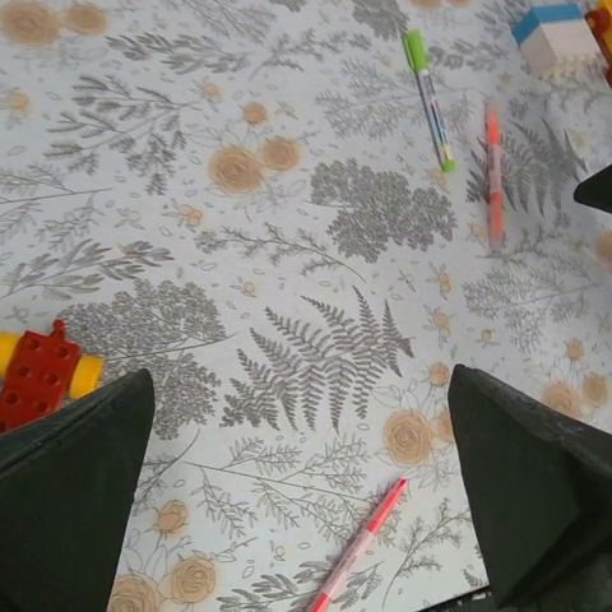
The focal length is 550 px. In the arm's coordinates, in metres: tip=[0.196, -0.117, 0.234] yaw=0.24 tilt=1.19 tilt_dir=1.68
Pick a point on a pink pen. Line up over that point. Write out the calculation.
Pink pen: at (371, 528)
Spot straight below the gripper: (194, 438)
Gap right in the image ≈ 0.120 m
Gap up in the image ≈ -0.057 m
Image right, in the arm's axes = (cos(yaw), sin(yaw)) = (cos(0.24), sin(0.24)) = (0.971, 0.238)
Image up, in the arm's axes = (-sin(yaw), cos(yaw)) = (-0.238, 0.971)
Move = gap right · image right + gap up · image up = 0.120 · (0.971, 0.238) + (-0.057) · (-0.238, 0.971) = (0.130, -0.027) m
Target = tip + move = (0.196, -0.117) + (0.130, -0.027) = (0.326, -0.144) m
Length of the move = √(0.130² + (-0.027)²) = 0.133 m
Lined up before moving (within 0.02 m)? 0.133 ≥ 0.02, so no
